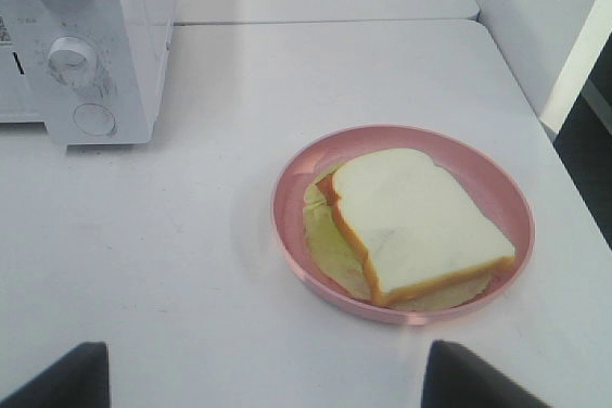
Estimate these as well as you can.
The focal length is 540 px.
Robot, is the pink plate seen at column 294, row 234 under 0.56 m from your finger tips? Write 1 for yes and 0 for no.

1

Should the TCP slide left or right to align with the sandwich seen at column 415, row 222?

Right.

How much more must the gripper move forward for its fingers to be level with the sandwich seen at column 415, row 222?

279 mm.

